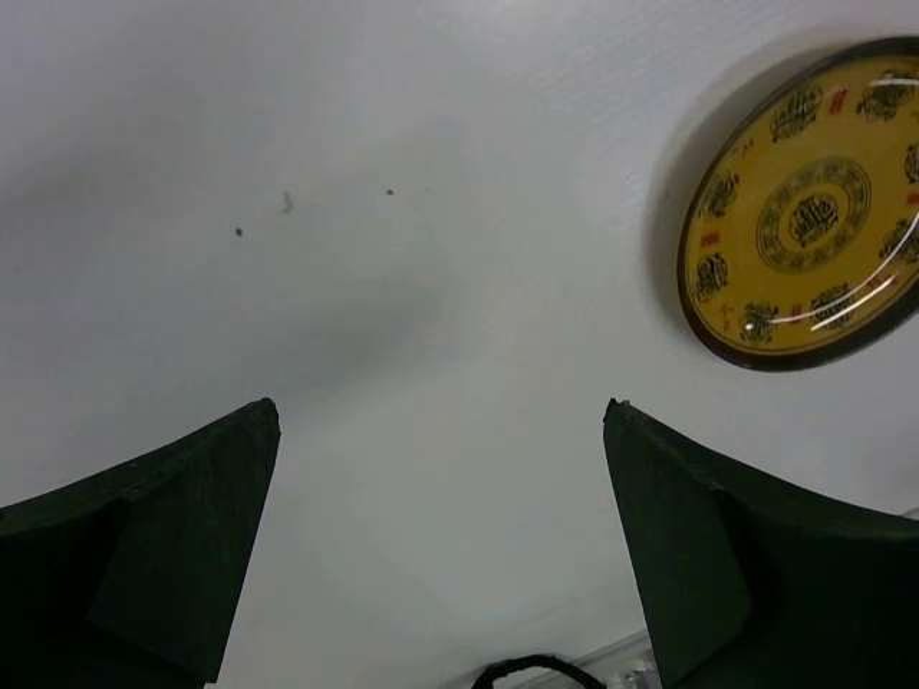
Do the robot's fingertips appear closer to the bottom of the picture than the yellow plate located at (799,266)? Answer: Yes.
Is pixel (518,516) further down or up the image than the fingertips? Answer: In the image, pixel (518,516) appears further down.
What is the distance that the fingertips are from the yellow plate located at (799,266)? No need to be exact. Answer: About 0.22 meters from the yellow plate located at (799,266).
